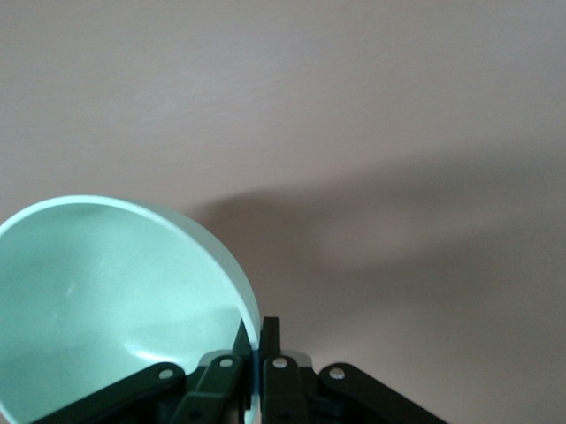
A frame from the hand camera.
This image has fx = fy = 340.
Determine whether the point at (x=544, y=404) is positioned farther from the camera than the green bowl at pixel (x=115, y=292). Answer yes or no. yes
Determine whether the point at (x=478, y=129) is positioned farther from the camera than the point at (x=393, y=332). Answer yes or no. no
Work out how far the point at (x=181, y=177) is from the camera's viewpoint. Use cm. 25.1
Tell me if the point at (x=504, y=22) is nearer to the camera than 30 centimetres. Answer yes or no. yes
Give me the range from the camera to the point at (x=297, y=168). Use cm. 24.1
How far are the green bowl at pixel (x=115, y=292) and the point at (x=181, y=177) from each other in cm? 9.8
